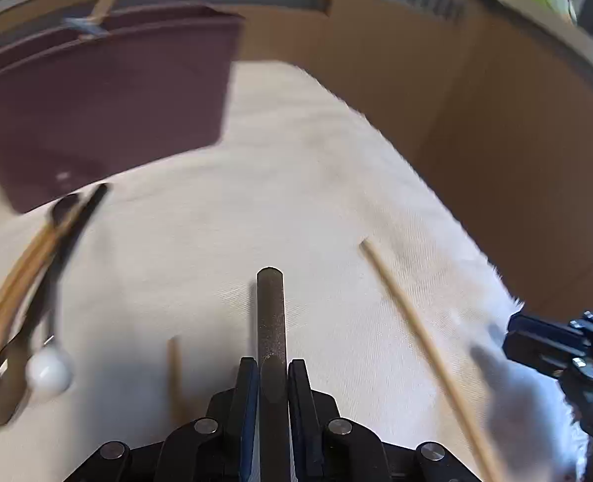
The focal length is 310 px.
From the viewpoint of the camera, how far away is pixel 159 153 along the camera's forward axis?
20.0 cm

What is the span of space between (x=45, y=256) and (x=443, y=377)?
240mm

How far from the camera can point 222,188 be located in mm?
197

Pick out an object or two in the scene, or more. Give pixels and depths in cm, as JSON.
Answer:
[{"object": "dark metal spoon", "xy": [272, 348], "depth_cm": 11.9}]

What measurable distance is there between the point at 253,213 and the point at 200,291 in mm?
63

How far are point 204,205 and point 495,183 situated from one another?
0.684 m

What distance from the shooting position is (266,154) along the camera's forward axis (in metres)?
0.229

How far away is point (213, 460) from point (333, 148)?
8.98 inches

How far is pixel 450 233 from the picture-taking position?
0.213 m

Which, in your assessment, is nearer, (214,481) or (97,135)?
(214,481)

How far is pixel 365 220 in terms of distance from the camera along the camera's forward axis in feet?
0.667

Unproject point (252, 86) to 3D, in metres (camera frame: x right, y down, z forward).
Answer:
(-0.042, -0.167, 0.295)

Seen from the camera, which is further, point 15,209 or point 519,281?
point 519,281

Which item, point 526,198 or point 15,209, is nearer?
point 15,209

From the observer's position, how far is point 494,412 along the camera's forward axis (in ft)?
0.450

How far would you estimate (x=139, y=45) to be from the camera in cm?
12.9

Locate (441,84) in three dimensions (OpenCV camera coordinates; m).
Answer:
(0.331, -0.365, 0.575)

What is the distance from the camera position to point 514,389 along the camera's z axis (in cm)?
14.9
